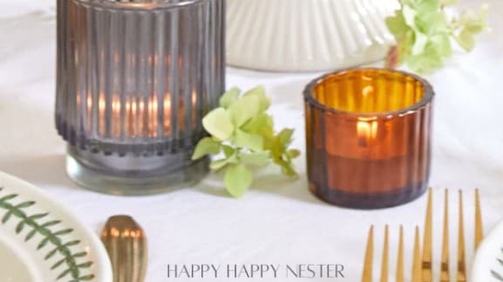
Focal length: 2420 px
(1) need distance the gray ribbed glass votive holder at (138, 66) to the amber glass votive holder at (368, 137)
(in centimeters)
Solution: ~10.9 centimeters
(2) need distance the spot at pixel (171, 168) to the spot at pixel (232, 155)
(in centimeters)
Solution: ~2.9 centimeters
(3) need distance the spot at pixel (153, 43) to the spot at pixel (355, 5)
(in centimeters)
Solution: ~20.0 centimeters
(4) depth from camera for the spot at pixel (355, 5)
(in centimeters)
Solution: It's about 126.6 centimeters away.
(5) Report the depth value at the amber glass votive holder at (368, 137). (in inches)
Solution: Roughly 42.2 inches from the viewpoint.
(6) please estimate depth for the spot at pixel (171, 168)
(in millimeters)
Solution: The spot at pixel (171, 168) sits about 1109 millimeters away.
